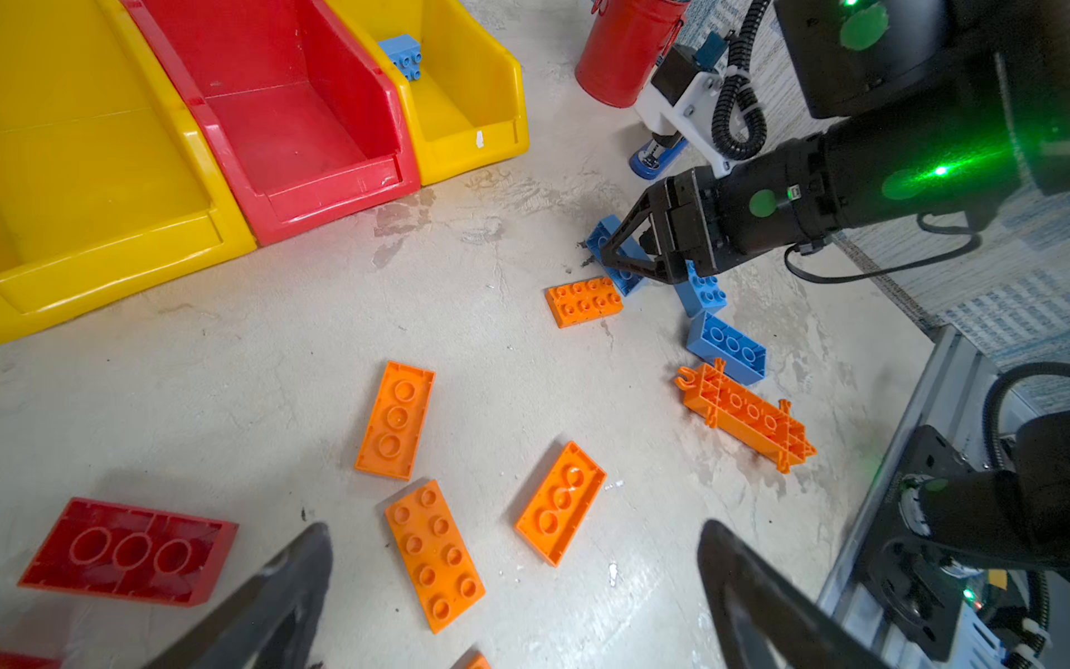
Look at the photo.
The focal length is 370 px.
The arm nudges the blue brick at (715, 340) directly toward the orange brick at (399, 412). In which image direction does the blue brick at (715, 340) move, left or right? Return JSON.
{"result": "left"}
Suppose the image were accidentally flipped horizontally. Would the blue brick at (715, 340) then show up to the right or left of the orange brick at (399, 412)? Return JSON.
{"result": "left"}
